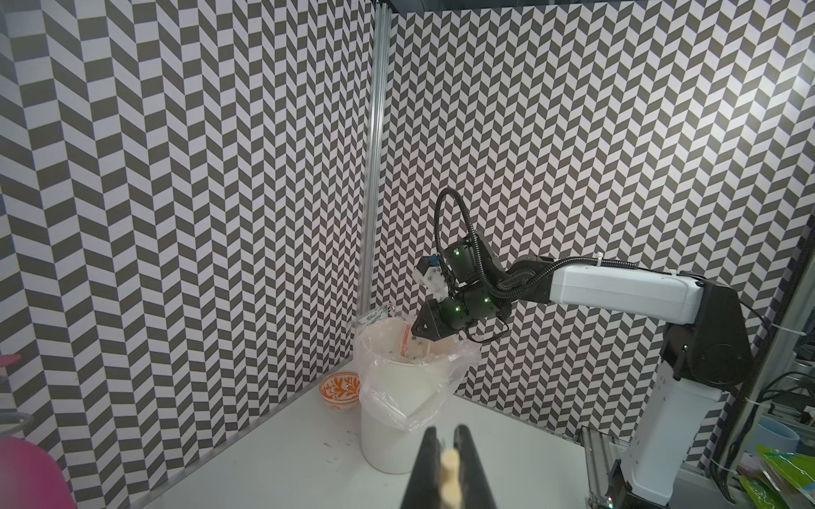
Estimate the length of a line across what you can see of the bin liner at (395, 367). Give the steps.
True span ≈ 19.0 cm
Edge pixels: (353, 348), (452, 393)
Span in the image = √((452 - 353)² + (393 - 348)²) = 109 px
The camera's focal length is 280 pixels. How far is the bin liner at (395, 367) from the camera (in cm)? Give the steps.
Distance = focal length · true span / span in the image = 280 · 19.0 / 109 = 48.8 cm
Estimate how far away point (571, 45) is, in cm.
60.8
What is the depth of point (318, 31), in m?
0.576
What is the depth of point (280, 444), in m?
0.580
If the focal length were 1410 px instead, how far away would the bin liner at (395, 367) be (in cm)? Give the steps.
Distance = focal length · true span / span in the image = 1410 · 19.0 / 109 = 245.8 cm
